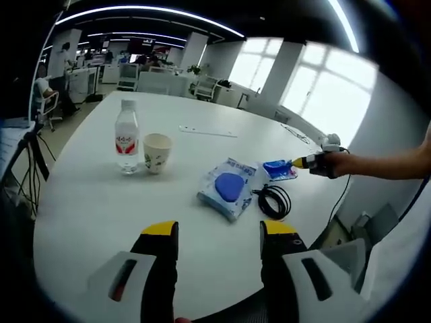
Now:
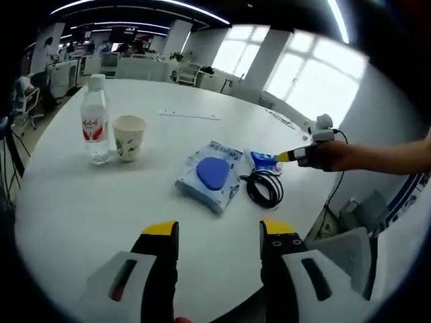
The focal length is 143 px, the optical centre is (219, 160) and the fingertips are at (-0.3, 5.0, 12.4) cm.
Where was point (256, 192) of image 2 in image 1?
[266, 205]
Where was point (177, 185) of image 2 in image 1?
[198, 196]
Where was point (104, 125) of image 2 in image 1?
[136, 142]
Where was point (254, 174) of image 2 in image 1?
[266, 189]
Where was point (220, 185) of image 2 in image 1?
[235, 197]
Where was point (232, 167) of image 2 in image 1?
[246, 182]
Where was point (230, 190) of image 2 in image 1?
[243, 202]
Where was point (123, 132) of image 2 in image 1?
[152, 149]
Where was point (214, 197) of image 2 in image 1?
[229, 208]
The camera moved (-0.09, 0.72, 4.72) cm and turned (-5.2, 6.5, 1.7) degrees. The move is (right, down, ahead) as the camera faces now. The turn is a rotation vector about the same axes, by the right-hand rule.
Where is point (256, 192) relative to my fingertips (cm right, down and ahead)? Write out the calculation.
Same point in image 1: (266, 205)
Lens distortion: small
Without the rotation = (266, 205) rotated by (5.2, -6.5, -1.7) degrees = (249, 189)
Disparity in x = 249 − 256 = -7 px, too small to triangulate
Estimated depth ≈ 31.8 cm
Right of the camera ≈ 8.5 cm
Down from the camera ≈ 7.6 cm
Offset = (right, down, depth) − fingertips = (8.5, 7.6, 31.8) − (-0.3, 5.0, 12.4) = (8.8, 2.6, 19.4) cm
Between the fingers? no
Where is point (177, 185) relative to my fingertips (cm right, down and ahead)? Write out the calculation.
Same point in image 1: (198, 196)
Lens distortion: small
Without the rotation = (198, 196) rotated by (5.2, -6.5, -1.7) degrees = (183, 184)
Disparity in x = 183 − 177 = 6 px, too small to triangulate
Estimated depth ≈ 24.7 cm
Right of the camera ≈ -7.7 cm
Down from the camera ≈ 4.5 cm
Offset = (right, down, depth) − fingertips = (-7.7, 4.5, 24.7) − (-0.3, 5.0, 12.4) = (-7.4, -0.5, 12.3) cm
Between the fingers? no
